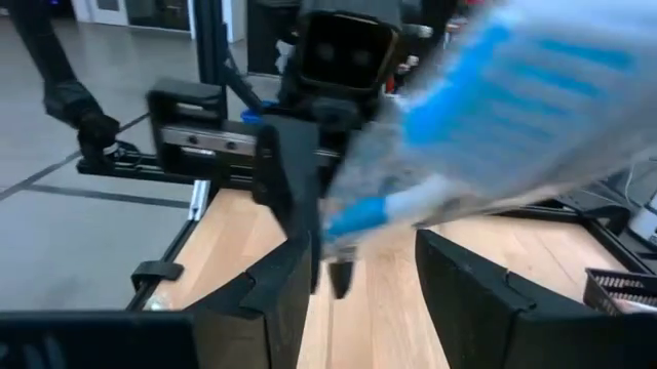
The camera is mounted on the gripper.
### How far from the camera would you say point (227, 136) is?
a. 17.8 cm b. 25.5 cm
a. 17.8 cm

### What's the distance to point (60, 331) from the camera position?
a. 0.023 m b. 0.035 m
b. 0.035 m

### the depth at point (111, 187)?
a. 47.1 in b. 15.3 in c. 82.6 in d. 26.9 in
c. 82.6 in

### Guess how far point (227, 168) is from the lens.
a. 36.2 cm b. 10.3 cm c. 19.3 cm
c. 19.3 cm

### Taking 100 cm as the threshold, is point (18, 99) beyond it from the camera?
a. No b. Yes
b. Yes

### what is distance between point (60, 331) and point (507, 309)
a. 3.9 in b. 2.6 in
b. 2.6 in

